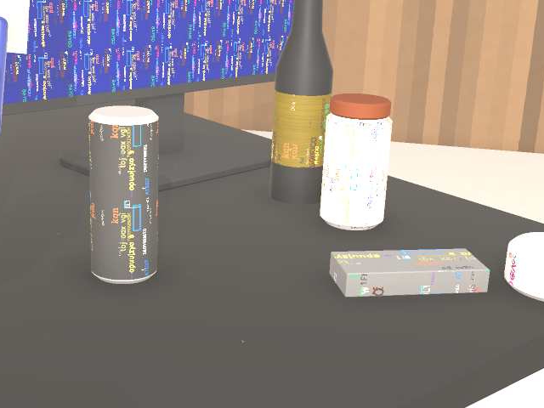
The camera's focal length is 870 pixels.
[INFO] proximity winner the box at (408, 272) vs the spot at (306, 121): The box at (408, 272)
[INFO] the monitor at (146, 68) depth: 98 cm
[INFO] the jar at (355, 161) z distance from camera: 82 cm
